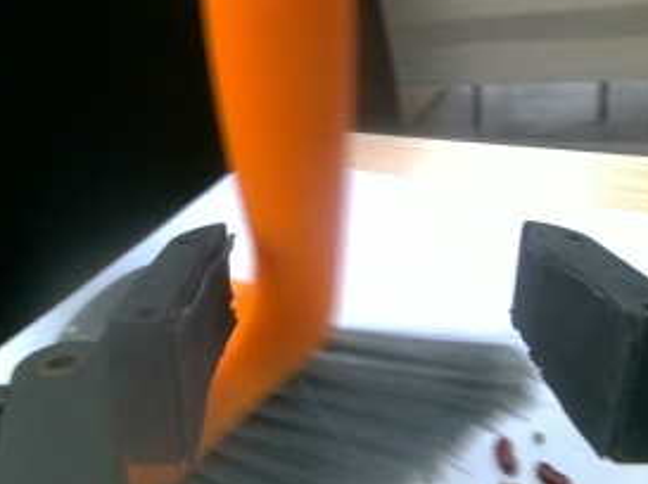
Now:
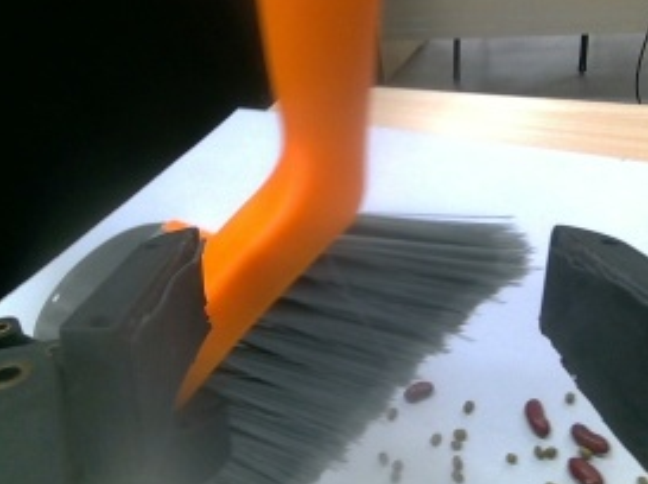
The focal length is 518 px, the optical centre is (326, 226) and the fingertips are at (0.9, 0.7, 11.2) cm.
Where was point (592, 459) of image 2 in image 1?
out of view
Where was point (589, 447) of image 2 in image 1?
out of view
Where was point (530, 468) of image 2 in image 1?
out of view
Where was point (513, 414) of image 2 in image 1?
[483, 451]
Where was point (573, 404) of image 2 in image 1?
[541, 443]
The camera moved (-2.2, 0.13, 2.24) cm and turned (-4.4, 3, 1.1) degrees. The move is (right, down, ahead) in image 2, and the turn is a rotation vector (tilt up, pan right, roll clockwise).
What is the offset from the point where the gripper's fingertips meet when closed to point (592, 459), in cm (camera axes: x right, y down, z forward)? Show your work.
In image 1: out of view, so can't triangulate
Estimated depth ≈ 21.6 cm
Right of the camera = (x − centre x) × depth ÷ focal length = (592 − 326) × 21.6 ÷ 518 = 11.1 cm
Down from the camera = (y − centre y) × depth ÷ focal length = (459 − 226) × 21.6 ÷ 518 = 9.7 cm
From the fingertips = (right, down, depth) − fingertips = (11.1, 9.7, 21.6) − (0.9, 0.7, 11.2) = (10.2, 9.0, 10.4) cm
Is that point where the fingertips would close? no
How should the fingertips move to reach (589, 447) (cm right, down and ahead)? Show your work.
In image 1: out of view, so can't triangulate
Estimated depth ≈ 21.7 cm
Right of the camera ≈ 11.2 cm
Down from the camera ≈ 9.4 cm
From the fingertips = (right, down, depth) − fingertips = (11.2, 9.4, 21.7) − (0.9, 0.7, 11.2) = (10.3, 8.7, 10.5) cm
Is that point where the fingertips would close? no
